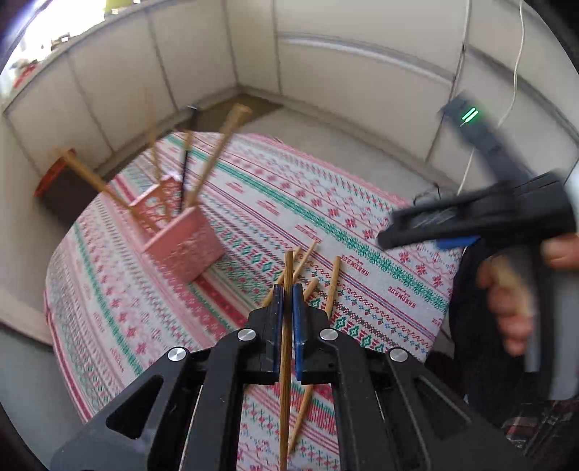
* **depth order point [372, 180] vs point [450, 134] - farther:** point [372, 180]
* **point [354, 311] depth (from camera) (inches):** 9.1
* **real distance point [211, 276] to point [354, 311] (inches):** 6.9
